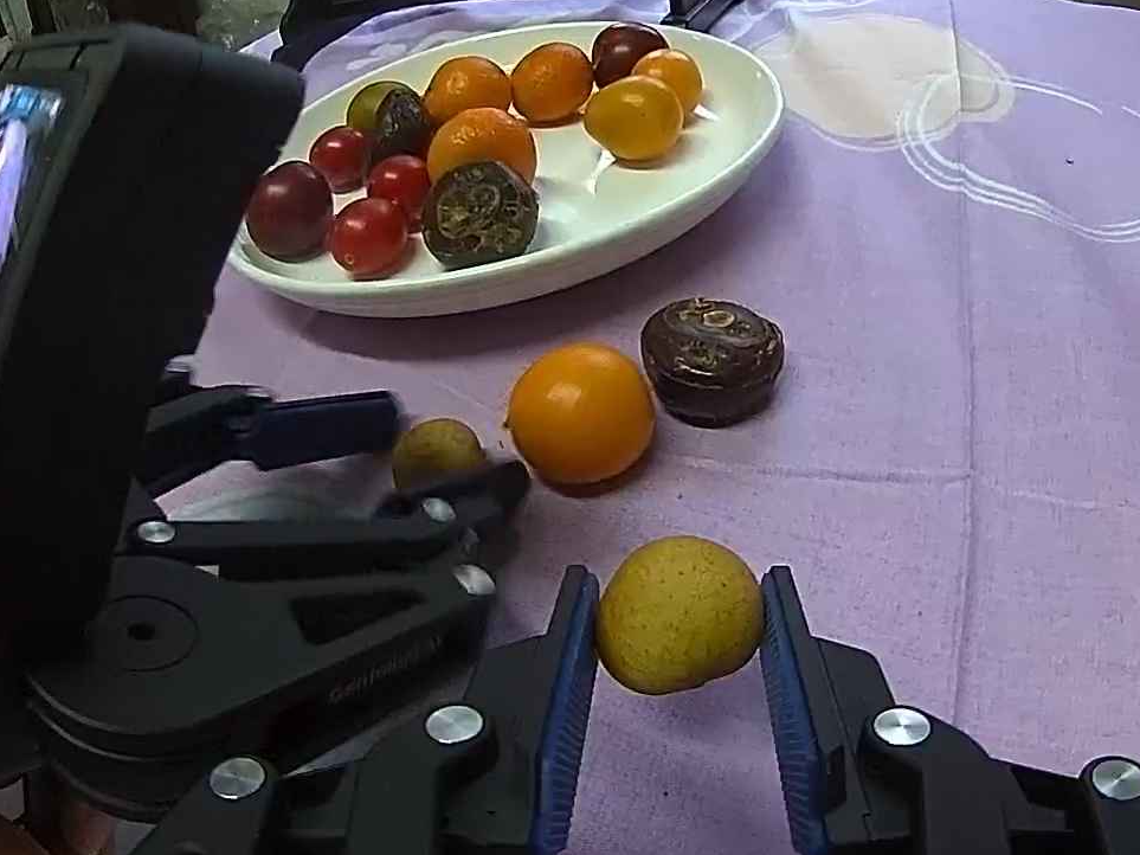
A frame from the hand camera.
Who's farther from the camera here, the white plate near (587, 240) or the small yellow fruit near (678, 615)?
Looks like the white plate.
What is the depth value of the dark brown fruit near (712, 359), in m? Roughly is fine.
0.20 m or so.
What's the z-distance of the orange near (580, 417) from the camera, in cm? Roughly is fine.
The depth is 18 cm.
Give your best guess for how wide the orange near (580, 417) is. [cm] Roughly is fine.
Just about 4 cm.
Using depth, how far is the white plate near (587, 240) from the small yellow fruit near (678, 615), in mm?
About 138 mm.
